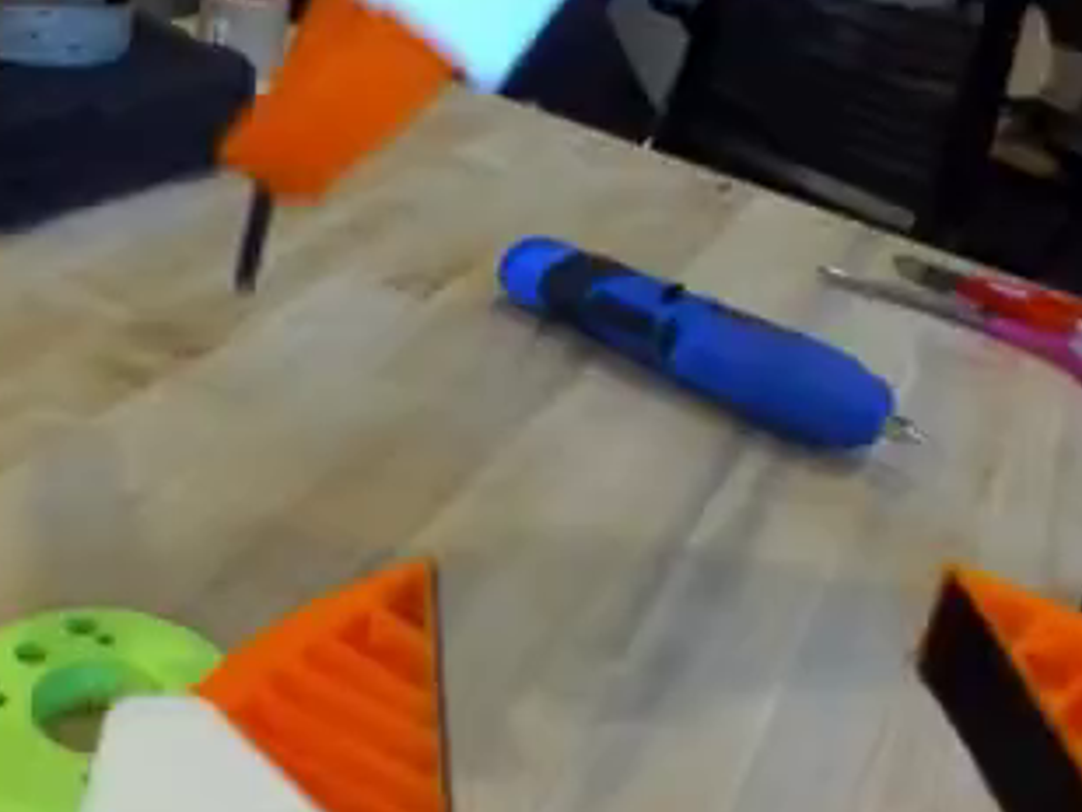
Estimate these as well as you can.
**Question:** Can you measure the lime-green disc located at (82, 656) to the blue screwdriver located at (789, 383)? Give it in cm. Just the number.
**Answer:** 36.7

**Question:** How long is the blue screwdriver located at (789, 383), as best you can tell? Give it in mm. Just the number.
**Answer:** 229

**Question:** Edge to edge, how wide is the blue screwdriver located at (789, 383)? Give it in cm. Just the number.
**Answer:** 4.3

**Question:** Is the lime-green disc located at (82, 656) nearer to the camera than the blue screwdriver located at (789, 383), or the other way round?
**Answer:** lime-green disc

